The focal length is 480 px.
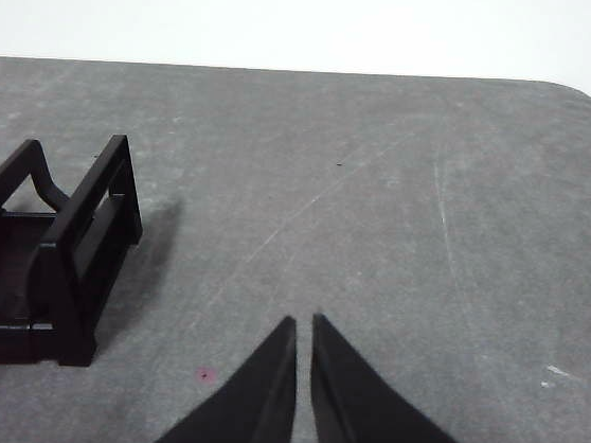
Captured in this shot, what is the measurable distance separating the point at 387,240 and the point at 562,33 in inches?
19.72

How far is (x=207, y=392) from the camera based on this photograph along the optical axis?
244 mm

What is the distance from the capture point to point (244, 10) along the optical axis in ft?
2.12

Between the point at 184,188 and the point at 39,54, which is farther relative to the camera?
the point at 39,54

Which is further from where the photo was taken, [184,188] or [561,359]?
[184,188]

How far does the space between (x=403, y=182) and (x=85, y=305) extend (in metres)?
0.29

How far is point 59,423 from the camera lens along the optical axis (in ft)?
0.74

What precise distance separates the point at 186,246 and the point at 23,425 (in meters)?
0.15

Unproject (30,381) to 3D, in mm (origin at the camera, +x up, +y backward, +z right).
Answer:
(-80, -244, -133)

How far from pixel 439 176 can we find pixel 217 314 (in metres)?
0.26

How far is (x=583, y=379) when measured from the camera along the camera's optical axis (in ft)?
0.85

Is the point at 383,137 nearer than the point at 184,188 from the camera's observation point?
No

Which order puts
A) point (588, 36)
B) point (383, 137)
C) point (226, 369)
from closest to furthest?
point (226, 369), point (383, 137), point (588, 36)

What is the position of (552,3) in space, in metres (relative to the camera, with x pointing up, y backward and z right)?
(0.291, -0.632, 0.343)

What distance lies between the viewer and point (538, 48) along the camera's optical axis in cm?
66.6

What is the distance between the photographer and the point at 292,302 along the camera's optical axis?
0.983 ft

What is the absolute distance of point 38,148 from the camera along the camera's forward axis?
0.30 metres

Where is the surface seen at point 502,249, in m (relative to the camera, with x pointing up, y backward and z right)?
(-0.021, -0.356, 0.155)

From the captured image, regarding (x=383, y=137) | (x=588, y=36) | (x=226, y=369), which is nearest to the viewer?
(x=226, y=369)

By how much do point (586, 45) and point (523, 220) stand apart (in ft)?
1.40

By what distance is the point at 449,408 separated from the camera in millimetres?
242

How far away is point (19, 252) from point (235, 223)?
0.475ft

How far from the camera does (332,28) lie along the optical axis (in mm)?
657
